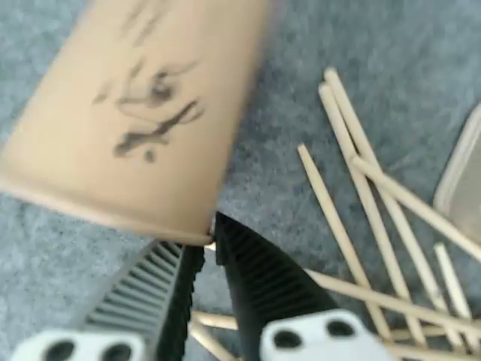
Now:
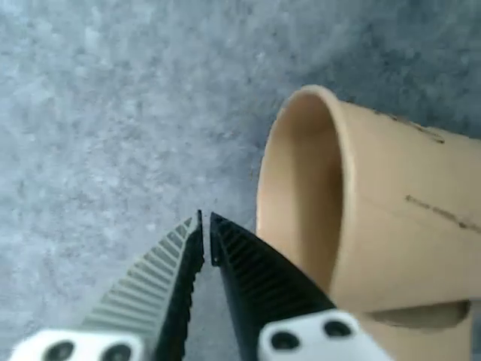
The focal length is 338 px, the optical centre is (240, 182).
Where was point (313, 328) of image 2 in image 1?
on the gripper
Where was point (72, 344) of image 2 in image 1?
on the gripper
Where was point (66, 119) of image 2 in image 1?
out of view
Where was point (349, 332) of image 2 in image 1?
on the gripper
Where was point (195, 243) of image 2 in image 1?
on the gripper
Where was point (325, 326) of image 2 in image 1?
on the gripper
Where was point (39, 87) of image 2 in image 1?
out of view
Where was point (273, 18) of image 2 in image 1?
out of view
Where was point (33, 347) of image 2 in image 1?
on the gripper
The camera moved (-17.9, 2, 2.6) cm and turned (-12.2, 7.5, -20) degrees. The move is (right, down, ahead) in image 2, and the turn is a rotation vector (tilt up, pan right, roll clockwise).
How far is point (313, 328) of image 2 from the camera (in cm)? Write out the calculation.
Match in image 1: it moves with the camera, so can't triangulate
Depth by eye ≈ 7.6 cm
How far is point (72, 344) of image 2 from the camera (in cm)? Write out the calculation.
Match in image 1: it moves with the camera, so can't triangulate
Depth by eye ≈ 7.2 cm
